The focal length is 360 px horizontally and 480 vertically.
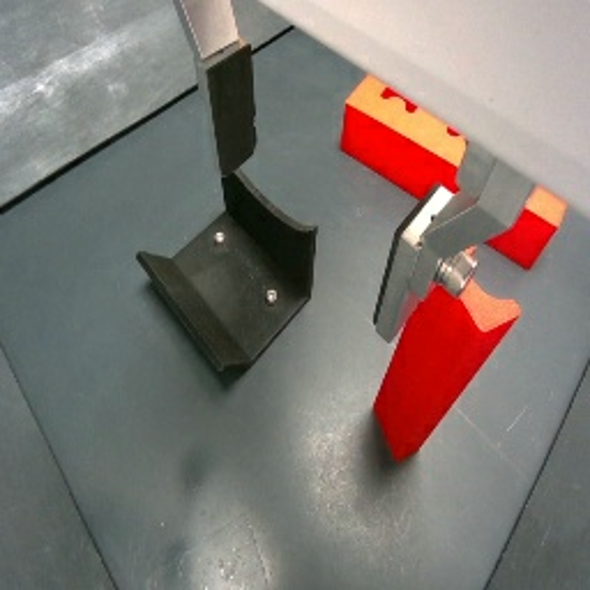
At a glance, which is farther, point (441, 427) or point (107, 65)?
point (107, 65)

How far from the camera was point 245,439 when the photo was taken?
0.941ft

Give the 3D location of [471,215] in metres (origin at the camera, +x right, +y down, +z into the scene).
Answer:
(0.046, -0.015, 0.091)

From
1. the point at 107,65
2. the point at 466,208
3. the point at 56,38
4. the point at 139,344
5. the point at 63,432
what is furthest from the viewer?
the point at 107,65

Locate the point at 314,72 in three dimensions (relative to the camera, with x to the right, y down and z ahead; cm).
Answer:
(3.8, -23.9, 51.2)

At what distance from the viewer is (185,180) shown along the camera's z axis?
1.356 feet

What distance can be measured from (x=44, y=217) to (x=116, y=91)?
0.14 m

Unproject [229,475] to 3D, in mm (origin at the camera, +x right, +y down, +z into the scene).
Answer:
(-45, 104, 274)

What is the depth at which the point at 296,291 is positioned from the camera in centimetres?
34.0

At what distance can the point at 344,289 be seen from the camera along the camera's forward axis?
0.35m

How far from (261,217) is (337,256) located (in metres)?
0.09

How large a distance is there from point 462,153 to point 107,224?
1.230ft

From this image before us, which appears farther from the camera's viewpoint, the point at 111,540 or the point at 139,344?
the point at 139,344

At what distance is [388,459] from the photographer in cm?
28.1

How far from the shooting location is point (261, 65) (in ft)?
1.70

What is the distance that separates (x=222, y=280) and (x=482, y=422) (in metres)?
0.25

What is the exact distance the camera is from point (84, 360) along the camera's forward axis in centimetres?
31.4

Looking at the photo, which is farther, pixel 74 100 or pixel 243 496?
pixel 74 100

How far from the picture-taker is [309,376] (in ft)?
1.02

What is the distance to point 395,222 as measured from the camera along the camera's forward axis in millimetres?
389

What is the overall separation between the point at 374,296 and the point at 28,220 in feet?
1.22

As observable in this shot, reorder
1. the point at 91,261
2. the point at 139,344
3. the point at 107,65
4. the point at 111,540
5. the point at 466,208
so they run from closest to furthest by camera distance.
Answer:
the point at 466,208 → the point at 111,540 → the point at 139,344 → the point at 91,261 → the point at 107,65

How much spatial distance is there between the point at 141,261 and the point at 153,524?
16.1 centimetres
